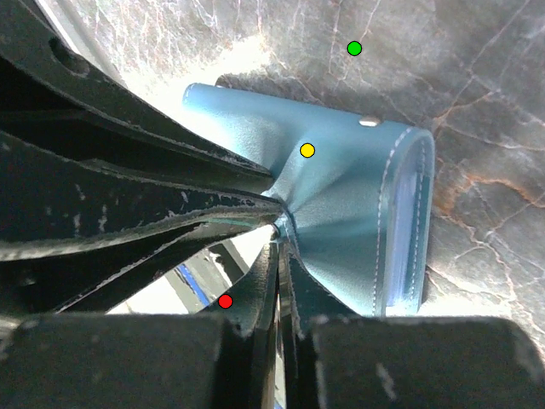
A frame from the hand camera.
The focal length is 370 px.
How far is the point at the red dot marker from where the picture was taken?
0.086 meters.
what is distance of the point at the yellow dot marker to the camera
0.118 meters.
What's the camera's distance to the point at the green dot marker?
0.107 meters.
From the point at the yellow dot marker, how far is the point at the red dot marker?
0.056 meters.
